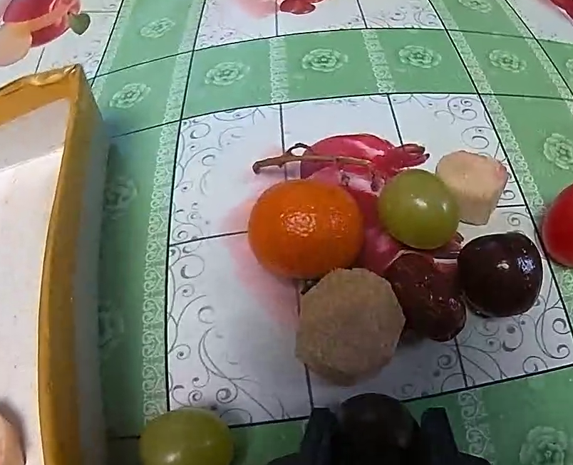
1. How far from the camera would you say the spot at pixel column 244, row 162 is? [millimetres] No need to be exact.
178
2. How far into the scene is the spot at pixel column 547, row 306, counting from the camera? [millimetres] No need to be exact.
134
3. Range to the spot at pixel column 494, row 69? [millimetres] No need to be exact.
204
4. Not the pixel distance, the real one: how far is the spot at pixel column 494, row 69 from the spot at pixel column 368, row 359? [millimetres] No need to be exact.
174
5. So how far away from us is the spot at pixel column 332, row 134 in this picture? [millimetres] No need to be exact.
183
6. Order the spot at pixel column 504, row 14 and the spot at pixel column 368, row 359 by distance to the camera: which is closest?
spot at pixel column 368, row 359
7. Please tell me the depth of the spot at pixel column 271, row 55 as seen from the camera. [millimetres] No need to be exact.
217
